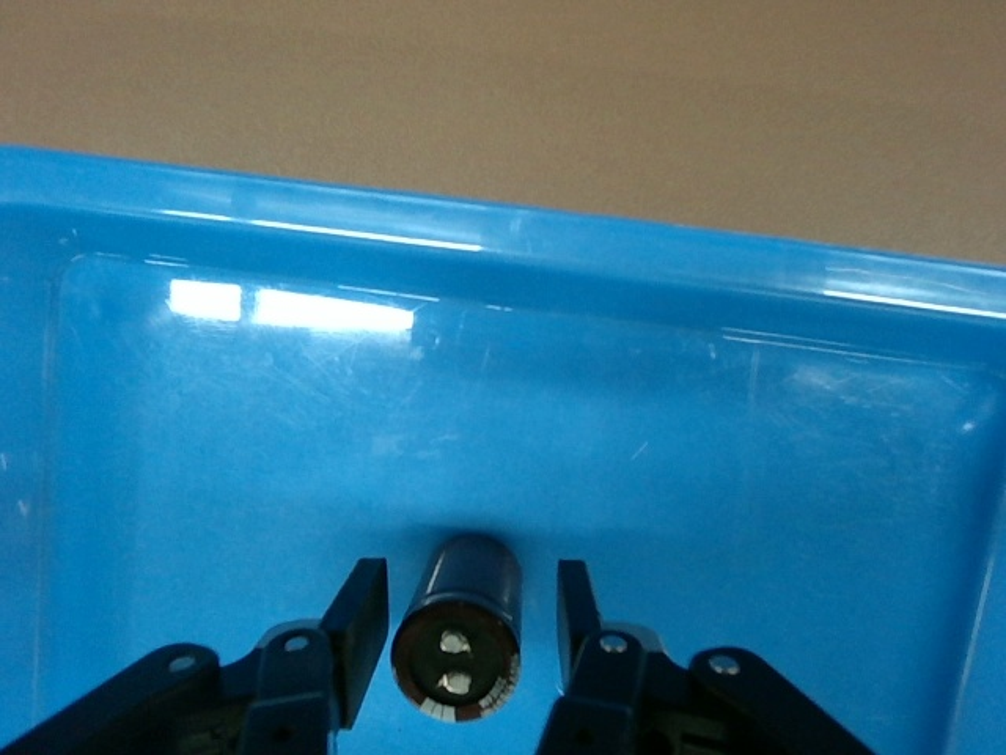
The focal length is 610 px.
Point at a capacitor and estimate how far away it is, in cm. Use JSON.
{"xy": [456, 648], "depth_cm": 14.0}
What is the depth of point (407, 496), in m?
0.184
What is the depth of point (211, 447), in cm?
18.5
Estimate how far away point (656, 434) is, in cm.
18.0
